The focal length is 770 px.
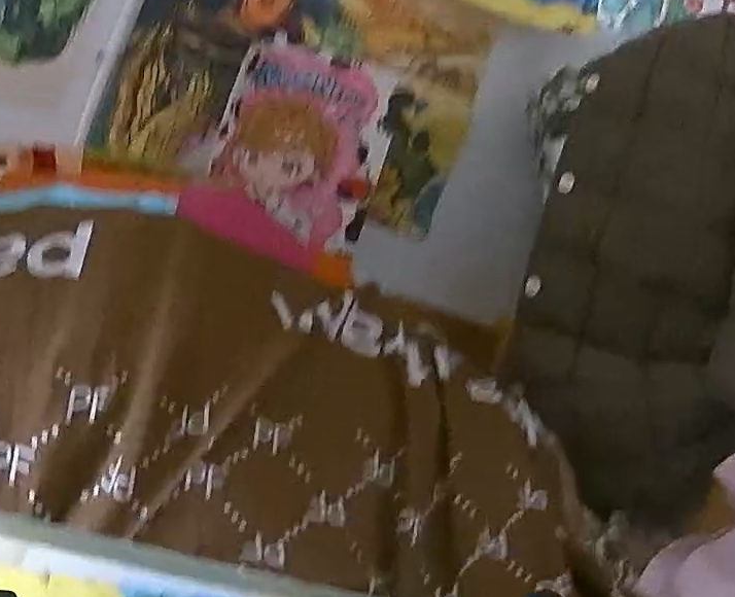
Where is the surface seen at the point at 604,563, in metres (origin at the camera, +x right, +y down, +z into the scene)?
(0.246, 0.259, 0.722)

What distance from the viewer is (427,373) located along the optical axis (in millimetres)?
766

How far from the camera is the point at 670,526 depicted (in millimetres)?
796

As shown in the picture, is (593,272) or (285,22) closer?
(593,272)

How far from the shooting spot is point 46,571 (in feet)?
1.405

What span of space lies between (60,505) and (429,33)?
94.2 cm

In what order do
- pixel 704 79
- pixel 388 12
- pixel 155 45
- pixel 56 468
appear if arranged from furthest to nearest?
pixel 388 12 → pixel 155 45 → pixel 704 79 → pixel 56 468

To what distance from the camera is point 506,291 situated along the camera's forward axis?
1.294 m

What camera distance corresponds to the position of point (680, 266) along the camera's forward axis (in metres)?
0.866

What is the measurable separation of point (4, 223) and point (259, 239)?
10.17 inches

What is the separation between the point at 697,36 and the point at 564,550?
2.223 ft

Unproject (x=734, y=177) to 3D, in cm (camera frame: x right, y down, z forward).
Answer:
(44.2, -15.7, 84.8)

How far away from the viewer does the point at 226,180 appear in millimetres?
1089

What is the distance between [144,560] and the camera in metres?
0.456

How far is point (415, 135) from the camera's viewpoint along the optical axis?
1.187 meters

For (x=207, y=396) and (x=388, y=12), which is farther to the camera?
(x=388, y=12)
